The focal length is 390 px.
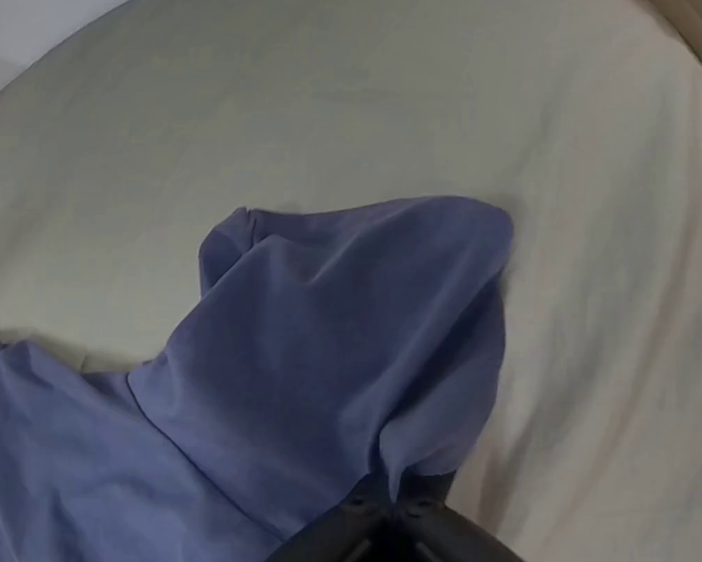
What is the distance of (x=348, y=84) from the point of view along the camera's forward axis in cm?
23.5

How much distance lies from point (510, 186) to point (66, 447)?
0.26 meters

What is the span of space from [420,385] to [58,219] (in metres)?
0.30

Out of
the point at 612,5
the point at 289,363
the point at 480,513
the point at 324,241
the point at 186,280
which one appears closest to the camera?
the point at 480,513

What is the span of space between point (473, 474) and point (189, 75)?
0.36m

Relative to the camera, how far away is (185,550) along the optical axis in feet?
0.41

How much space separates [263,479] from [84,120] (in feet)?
1.32

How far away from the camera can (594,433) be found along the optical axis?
0.384 ft

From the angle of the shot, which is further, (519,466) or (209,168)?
(209,168)

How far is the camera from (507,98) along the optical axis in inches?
7.90

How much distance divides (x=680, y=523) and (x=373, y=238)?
0.17 meters

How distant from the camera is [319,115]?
22.6 centimetres

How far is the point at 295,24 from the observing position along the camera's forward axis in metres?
0.30

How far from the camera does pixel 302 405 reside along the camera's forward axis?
0.14m

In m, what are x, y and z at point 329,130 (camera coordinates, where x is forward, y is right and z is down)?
(0.217, -0.013, -0.086)

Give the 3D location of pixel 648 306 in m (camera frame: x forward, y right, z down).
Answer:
(0.132, 0.122, 0.008)

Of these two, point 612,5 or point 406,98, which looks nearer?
point 406,98

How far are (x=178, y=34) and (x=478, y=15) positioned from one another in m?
0.33

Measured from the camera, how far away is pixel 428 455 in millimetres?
111

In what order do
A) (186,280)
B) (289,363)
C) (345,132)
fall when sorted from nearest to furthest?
(289,363), (186,280), (345,132)

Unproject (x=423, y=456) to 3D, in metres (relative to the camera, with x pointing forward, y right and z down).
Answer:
(0.110, 0.021, 0.053)

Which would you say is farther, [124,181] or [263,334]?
[124,181]

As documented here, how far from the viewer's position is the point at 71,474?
0.16 m
